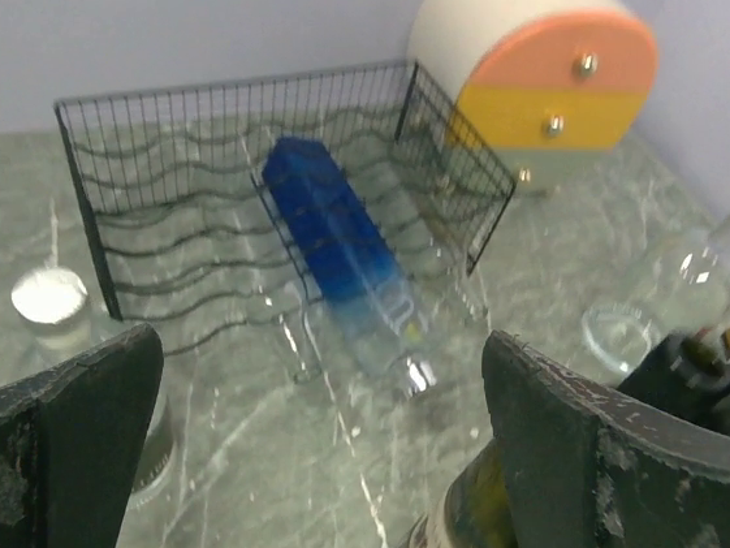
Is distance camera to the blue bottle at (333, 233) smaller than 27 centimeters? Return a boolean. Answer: false
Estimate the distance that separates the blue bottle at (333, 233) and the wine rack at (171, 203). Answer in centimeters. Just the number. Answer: 20.2
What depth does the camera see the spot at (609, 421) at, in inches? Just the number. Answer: 3.5
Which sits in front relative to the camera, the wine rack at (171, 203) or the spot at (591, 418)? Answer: spot at (591, 418)
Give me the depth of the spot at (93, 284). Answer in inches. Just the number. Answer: 21.1
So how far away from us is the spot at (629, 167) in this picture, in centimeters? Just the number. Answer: 83.2
